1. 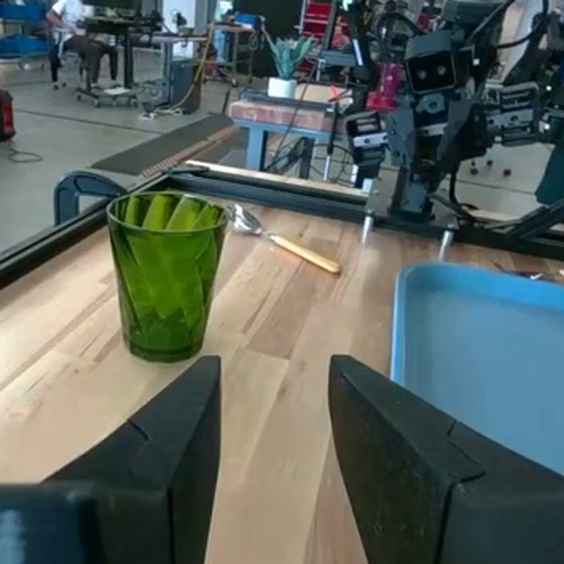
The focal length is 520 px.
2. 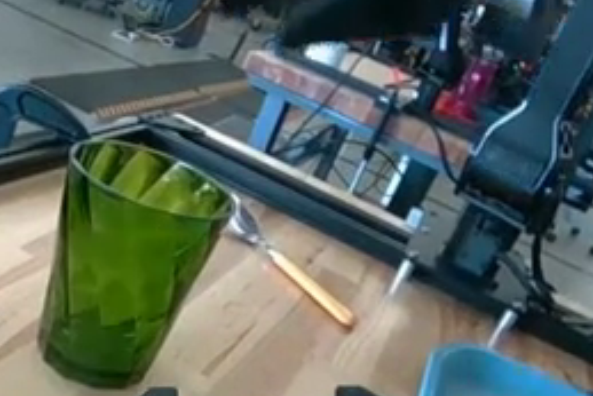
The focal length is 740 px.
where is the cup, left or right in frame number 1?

left

